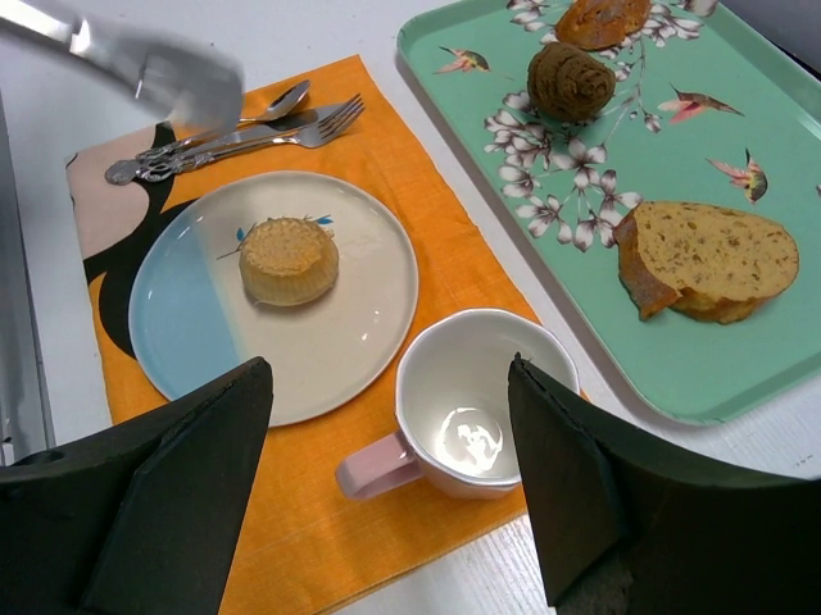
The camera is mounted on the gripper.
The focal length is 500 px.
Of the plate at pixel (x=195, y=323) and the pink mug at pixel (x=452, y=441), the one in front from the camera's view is the pink mug.
